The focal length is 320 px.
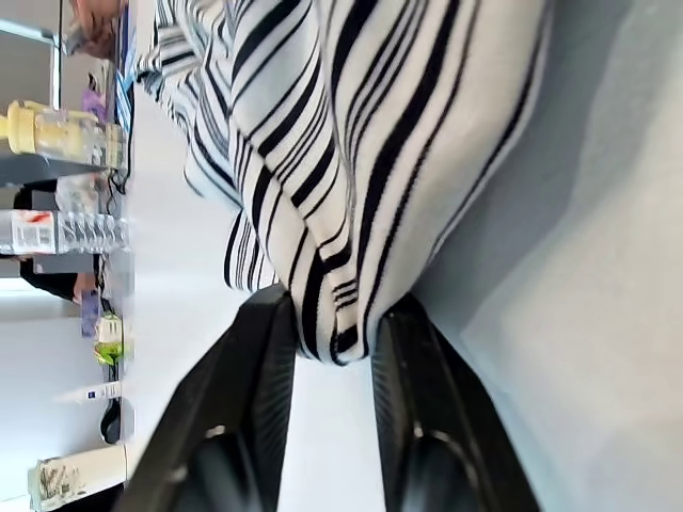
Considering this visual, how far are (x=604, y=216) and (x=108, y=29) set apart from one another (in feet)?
3.34

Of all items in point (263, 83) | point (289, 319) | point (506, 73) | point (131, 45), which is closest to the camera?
point (506, 73)

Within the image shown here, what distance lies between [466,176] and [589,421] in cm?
5.4

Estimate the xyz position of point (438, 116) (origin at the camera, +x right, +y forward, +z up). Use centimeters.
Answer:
(1.8, 6.1, 3.0)

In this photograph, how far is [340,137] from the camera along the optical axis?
0.08 metres

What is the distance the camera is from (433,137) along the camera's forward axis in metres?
0.06

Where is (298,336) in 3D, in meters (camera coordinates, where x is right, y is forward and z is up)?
(-0.012, 0.087, -0.017)

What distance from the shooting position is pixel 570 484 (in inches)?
2.62

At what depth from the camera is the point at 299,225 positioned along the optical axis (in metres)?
0.10

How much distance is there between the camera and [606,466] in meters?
0.06

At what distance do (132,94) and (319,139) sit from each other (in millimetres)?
557

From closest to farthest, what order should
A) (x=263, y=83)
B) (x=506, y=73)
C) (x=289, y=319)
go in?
(x=506, y=73) < (x=289, y=319) < (x=263, y=83)

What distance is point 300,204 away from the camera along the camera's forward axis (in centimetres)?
9.8

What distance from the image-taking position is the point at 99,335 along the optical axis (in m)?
0.64

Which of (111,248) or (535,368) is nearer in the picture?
(535,368)

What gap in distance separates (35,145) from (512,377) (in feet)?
2.42

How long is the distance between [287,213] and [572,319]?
0.08m

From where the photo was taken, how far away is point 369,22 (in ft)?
0.24

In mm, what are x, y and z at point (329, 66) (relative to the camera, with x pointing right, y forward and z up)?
(-4, 80, 52)

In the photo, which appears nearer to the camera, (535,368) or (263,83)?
(535,368)

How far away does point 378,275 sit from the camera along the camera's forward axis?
7.3 centimetres

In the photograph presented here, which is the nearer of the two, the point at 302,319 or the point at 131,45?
the point at 302,319
